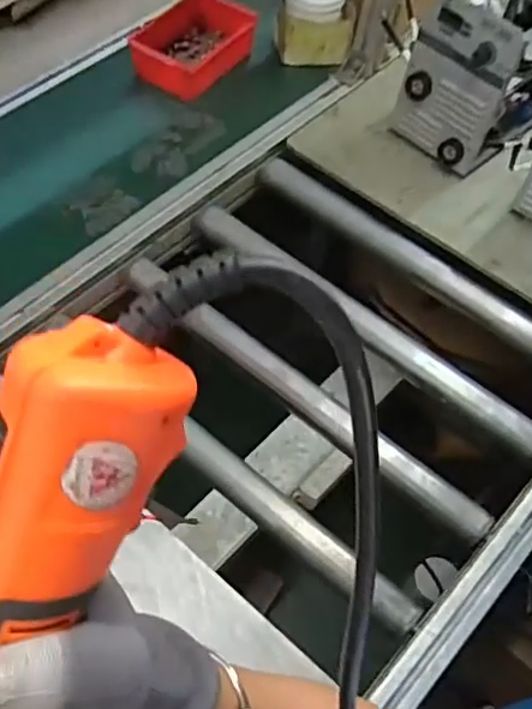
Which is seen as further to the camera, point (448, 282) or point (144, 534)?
point (448, 282)

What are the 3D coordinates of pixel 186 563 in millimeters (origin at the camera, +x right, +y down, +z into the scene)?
(-86, 227, 696)

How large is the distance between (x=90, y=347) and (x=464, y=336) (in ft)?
3.33

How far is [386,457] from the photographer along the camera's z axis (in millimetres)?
823

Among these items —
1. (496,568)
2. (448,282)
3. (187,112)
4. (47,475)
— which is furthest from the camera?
(187,112)

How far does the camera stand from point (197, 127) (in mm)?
1120

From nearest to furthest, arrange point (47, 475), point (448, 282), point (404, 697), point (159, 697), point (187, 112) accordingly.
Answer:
1. point (47, 475)
2. point (159, 697)
3. point (404, 697)
4. point (448, 282)
5. point (187, 112)

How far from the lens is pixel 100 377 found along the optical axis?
164mm

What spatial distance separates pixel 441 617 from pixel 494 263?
54.0 centimetres

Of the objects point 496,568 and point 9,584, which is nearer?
point 9,584

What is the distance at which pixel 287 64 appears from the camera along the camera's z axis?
4.023 feet

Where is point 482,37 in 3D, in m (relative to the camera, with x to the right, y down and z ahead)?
(0.278, -0.405, 0.988)

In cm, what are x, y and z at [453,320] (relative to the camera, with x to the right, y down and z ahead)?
(29.5, -4.3, 113.0)

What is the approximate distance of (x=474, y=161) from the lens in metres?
1.11

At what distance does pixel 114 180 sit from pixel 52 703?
3.143ft

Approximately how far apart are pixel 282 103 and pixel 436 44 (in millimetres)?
262

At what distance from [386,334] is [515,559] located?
342 mm

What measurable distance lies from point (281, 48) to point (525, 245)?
52.5cm

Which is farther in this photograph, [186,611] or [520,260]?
[520,260]

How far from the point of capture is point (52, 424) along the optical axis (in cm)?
15.9

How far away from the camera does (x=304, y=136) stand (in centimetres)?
113.9

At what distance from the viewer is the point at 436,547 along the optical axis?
1.28 metres

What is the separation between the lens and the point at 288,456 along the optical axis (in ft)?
3.46
